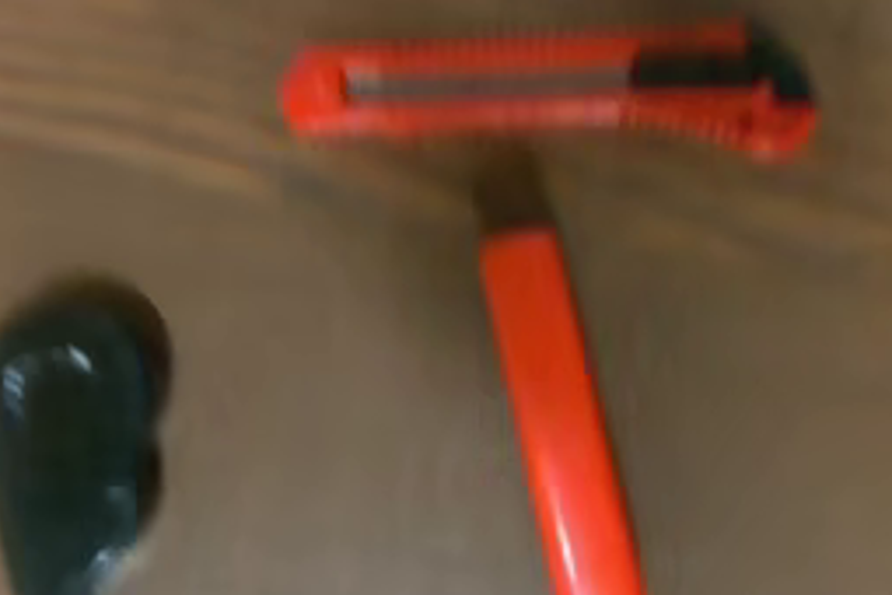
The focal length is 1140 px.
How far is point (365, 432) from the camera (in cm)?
30.8
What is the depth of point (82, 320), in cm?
29.1
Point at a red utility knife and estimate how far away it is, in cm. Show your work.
Pixel: (697, 82)
Edges: (289, 70), (810, 91)
Size in the image = sqrt((810 - 289)**2 + (91 - 70)**2) = 521 px
Actual size ~ 14.5 cm
Distance from the camera = focal length * actual size / size in the image = 1140 * 14.5 / 521 = 31.7 cm
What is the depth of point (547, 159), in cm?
32.3
